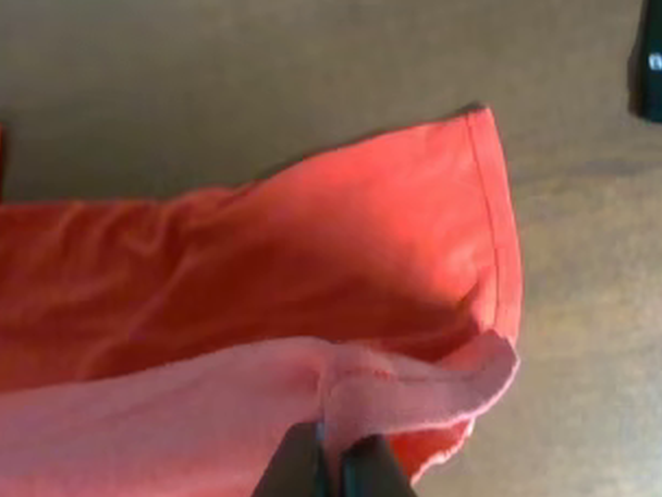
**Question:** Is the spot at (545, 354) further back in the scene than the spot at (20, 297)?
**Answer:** no

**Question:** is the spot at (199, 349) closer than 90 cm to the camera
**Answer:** yes

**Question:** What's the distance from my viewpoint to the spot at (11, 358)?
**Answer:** 48.6 cm

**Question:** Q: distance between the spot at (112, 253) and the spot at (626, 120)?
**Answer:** 35.0 cm

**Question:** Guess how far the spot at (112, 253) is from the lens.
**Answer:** 49.3 cm

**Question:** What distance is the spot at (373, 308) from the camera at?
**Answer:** 44.7 cm

